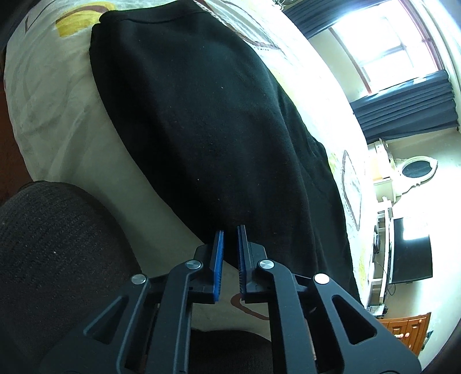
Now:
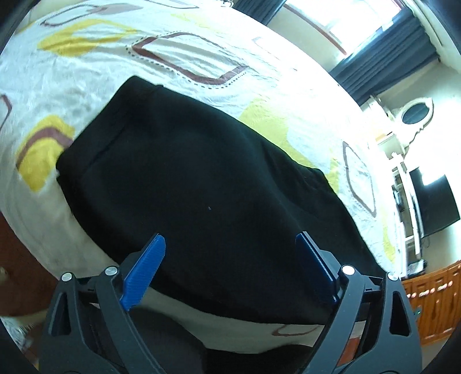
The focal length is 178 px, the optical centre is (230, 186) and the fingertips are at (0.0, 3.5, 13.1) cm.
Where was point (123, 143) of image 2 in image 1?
[165, 26]
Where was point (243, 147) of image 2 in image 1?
[264, 78]
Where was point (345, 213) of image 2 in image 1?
[338, 200]
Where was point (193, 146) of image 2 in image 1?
[223, 50]
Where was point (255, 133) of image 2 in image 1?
[275, 79]
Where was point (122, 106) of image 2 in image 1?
[174, 9]
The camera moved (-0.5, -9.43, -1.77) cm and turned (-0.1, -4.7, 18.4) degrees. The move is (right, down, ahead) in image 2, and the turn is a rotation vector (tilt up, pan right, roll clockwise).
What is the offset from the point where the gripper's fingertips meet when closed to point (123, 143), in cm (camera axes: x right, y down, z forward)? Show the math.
In image 1: (165, 26)
Lens distortion: too large to triangulate
Depth by eye ≈ 14.1 cm
Right of the camera ≈ -10.0 cm
Down from the camera ≈ -4.0 cm
Offset = (right, down, depth) - fingertips = (-10.0, -4.0, 14.1) - (0.0, 3.5, 13.1) = (-10.0, -7.5, 1.0) cm
If I closed now, would that point be between the fingertips? no
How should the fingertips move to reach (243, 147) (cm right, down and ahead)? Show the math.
In image 1: (264, 78)
Lens distortion: too large to triangulate
Depth by eye ≈ 18.5 cm
Right of the camera ≈ 1.5 cm
Down from the camera ≈ -4.1 cm
Offset = (right, down, depth) - fingertips = (1.5, -4.1, 18.5) - (0.0, 3.5, 13.1) = (1.5, -7.6, 5.4) cm
If I closed now, would that point be between the fingertips? no
